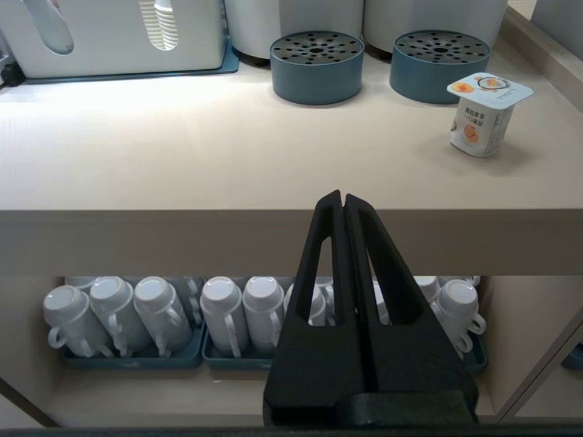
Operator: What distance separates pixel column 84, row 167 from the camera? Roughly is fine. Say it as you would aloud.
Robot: four hundred thirteen millimetres
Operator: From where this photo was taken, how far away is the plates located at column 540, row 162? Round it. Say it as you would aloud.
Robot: not in this picture
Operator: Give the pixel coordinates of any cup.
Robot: column 484, row 116
